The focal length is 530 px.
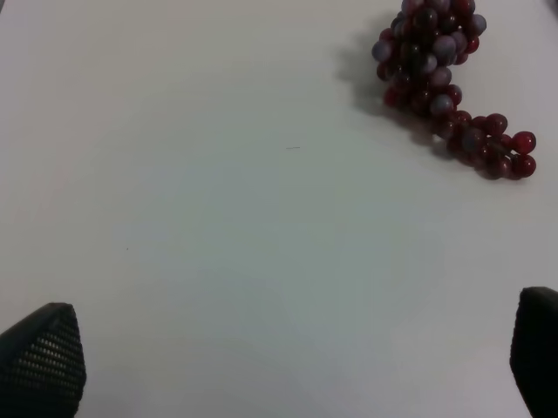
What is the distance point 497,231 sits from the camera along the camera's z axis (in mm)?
413

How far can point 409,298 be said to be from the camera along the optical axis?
0.384m

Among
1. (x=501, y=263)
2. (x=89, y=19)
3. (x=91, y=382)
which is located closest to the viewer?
(x=91, y=382)

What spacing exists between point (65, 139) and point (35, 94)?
65 mm

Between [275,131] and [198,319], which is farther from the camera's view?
[275,131]

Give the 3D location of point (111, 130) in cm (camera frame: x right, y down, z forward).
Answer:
(-14.8, -7.0, 46.6)

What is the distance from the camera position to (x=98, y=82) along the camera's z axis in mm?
496

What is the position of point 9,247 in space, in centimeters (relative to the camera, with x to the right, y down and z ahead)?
(-20.5, 2.8, 40.4)

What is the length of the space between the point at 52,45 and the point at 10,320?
0.281 m

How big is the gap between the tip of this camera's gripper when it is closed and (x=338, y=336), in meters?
0.258

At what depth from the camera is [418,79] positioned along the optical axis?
0.438 m

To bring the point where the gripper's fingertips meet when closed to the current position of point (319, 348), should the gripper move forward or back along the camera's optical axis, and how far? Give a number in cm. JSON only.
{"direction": "forward", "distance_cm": 24.4}

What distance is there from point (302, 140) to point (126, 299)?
19.5 centimetres

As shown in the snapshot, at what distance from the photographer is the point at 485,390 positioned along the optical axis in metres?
0.350

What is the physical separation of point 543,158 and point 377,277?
0.185 metres

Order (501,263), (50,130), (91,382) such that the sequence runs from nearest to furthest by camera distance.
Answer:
(91,382) < (501,263) < (50,130)

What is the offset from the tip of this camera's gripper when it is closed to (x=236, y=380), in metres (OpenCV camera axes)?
(-0.033, 0.085, 0.233)

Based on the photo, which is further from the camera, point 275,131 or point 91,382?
point 275,131

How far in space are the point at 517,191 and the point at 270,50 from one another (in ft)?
0.851

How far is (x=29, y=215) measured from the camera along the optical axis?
41.9 cm

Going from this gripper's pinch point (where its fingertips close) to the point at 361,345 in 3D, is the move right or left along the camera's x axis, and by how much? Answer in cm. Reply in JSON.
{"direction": "right", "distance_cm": 5.1}

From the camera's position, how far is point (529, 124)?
47.0 cm

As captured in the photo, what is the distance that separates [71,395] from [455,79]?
18.36 inches

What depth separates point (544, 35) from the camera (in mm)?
531

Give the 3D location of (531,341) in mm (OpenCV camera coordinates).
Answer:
(52, 28, 112)

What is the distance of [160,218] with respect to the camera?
41.8cm
